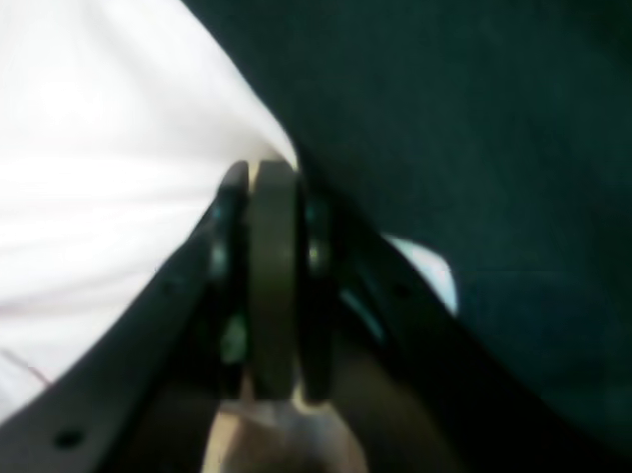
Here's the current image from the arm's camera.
### How much farther than the spot at pixel <43, 424> is the spot at pixel <225, 261> from the camera in centimetres? Leave out the unit.
3.2

### Find the distance between the spot at pixel <445, 332> and the camera. [centimetres] Leave out the unit.
7.5

### camera to the spot at pixel <214, 223> distance pls
[centimetres] Leave out the unit.
9.6

### Is the spot at pixel <57, 189> less than 7 cm away from where the picture was taken? (yes/no)
no

### Distance of the spot at pixel <225, 261> relative to the spot at pixel <445, 332> in centimetres? Leave out the unit.
3.7

### Find the depth of the spot at pixel <576, 5>. [centimetres] Leave out the unit.
12.6

### Need depth of the spot at pixel <153, 22> from the camera. [centimetres] Leave out the unit.
13.2

### How far would I have to move to get from the spot at pixel <153, 22> to the spot at pixel <214, 223> in a straight line in centimetres? Leave out the unit.
6.5

